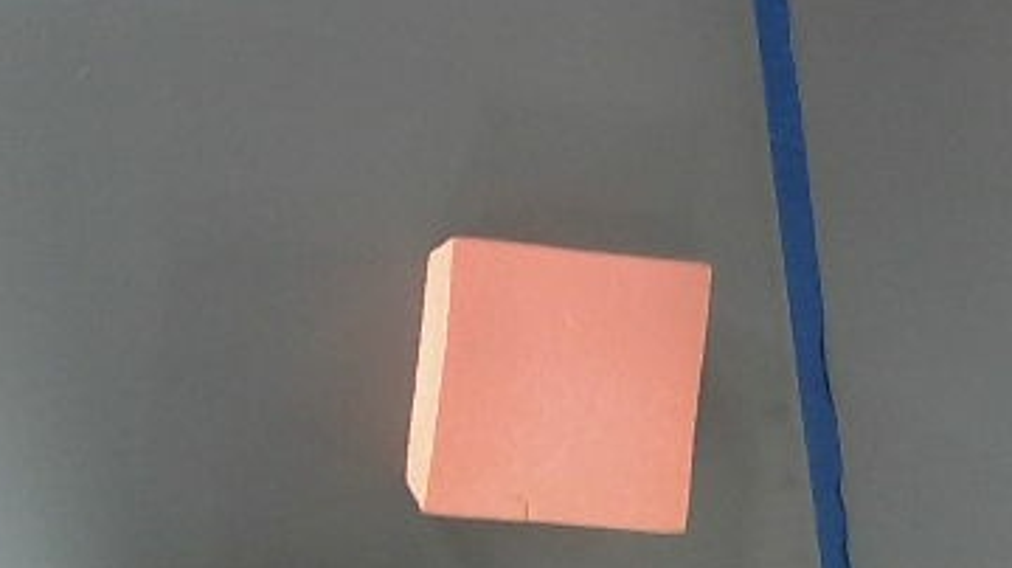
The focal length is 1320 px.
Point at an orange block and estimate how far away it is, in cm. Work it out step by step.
Position in the image: (560, 352)
Endpoints: (543, 522), (571, 251)
Apparent span = sqrt((571 - 543)**2 + (522 - 251)**2) = 272 px
Real span ~ 6.1 cm
Distance from the camera = focal length * real span / apparent span = 1320 * 6.1 / 272 = 29.6 cm
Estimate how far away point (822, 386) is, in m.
0.364
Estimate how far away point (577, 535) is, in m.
0.358
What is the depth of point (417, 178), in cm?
34.5
